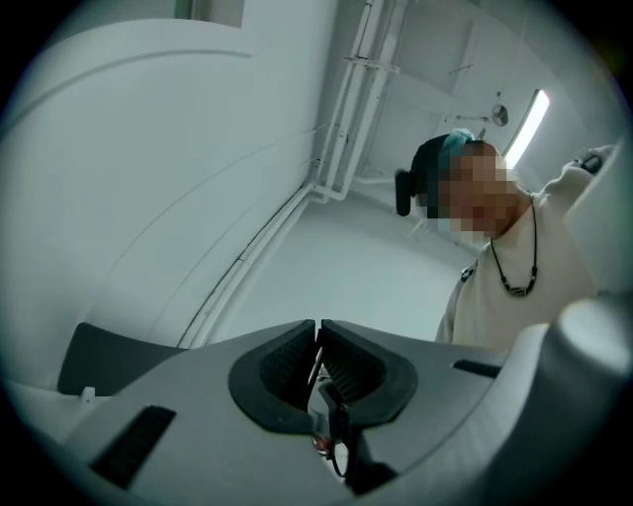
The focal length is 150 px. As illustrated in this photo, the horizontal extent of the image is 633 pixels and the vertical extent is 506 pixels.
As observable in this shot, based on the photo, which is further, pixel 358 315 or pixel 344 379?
pixel 358 315

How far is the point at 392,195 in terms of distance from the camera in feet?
7.214

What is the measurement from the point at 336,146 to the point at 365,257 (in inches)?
50.20

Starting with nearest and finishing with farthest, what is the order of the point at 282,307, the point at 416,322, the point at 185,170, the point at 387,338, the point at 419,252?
the point at 387,338 → the point at 185,170 → the point at 282,307 → the point at 416,322 → the point at 419,252

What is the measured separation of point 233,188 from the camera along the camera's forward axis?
0.659 meters

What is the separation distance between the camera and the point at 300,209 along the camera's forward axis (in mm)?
1689

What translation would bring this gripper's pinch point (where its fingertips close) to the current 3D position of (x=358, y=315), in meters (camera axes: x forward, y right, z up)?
(1.156, 0.377, -0.537)

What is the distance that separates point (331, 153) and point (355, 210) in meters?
0.887

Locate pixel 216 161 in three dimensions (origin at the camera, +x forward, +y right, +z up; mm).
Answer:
(480, -400, 360)

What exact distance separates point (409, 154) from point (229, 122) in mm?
2500

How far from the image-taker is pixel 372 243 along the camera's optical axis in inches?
71.88

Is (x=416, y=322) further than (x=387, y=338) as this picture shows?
Yes

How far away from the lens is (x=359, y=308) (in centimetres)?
130.3

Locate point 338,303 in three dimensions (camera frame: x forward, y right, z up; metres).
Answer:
(1.289, 0.204, -0.477)

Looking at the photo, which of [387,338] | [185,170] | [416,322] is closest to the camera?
[387,338]

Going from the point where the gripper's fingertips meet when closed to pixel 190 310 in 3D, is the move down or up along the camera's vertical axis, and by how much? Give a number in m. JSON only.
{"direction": "down", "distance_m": 0.254}

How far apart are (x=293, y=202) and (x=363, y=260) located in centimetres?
98.3

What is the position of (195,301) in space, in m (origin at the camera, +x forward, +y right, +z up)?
(0.630, -0.627, -0.266)

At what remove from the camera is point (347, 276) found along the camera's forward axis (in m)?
1.473

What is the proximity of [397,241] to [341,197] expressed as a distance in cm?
99.3

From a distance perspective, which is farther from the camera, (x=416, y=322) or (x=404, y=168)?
(x=404, y=168)

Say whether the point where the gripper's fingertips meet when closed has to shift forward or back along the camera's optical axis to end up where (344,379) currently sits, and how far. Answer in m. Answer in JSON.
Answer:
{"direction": "back", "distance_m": 0.033}

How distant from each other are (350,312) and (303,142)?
5.311 ft

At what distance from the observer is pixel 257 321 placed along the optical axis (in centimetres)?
103.7

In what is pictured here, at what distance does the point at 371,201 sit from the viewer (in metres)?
2.433

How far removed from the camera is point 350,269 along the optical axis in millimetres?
1529

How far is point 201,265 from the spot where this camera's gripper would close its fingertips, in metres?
0.755
